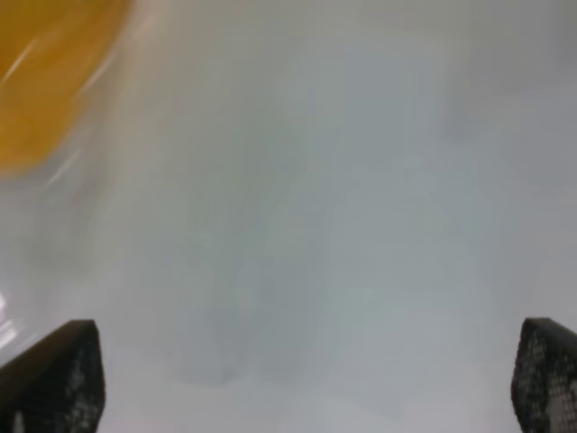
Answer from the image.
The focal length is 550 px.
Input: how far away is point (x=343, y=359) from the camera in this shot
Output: Its depth is about 23.6 cm.
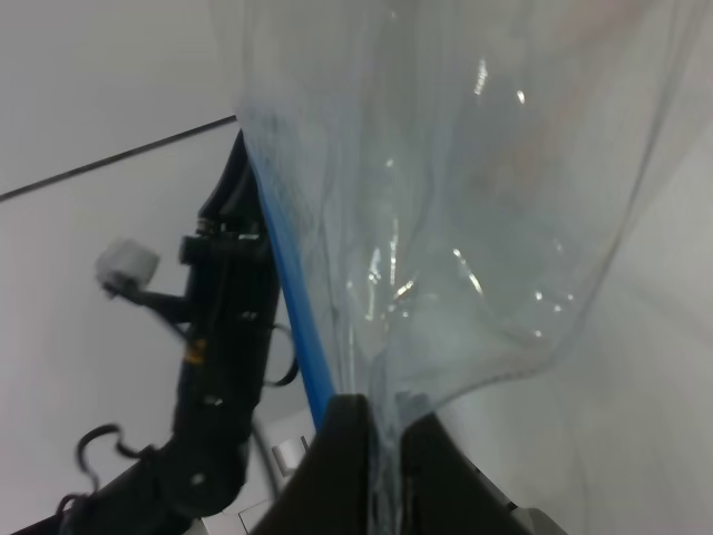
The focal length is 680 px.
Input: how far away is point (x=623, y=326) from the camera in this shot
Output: Its depth is about 27.2 cm.
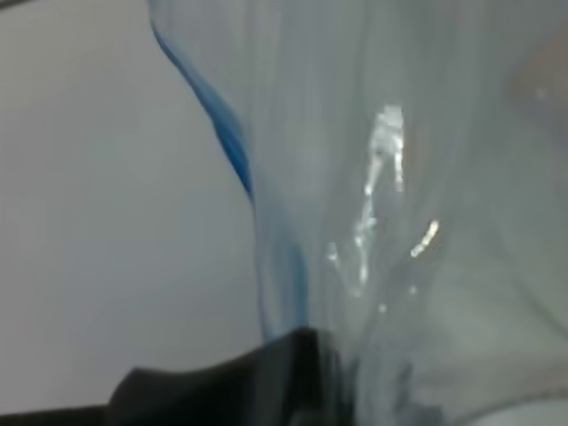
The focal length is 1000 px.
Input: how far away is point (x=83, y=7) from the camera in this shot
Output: Its depth is about 52.4 cm.
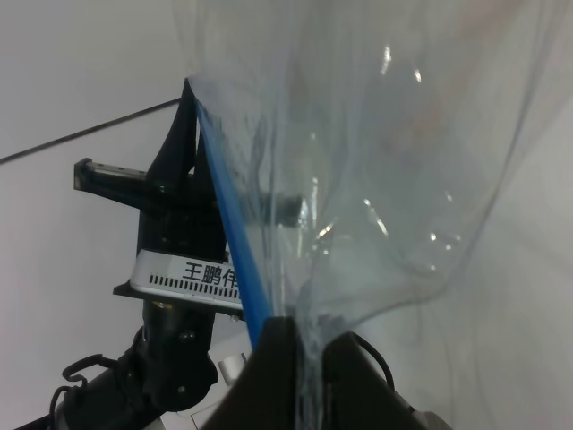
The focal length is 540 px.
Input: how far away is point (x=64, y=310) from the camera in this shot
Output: Its depth is about 65.3 cm.
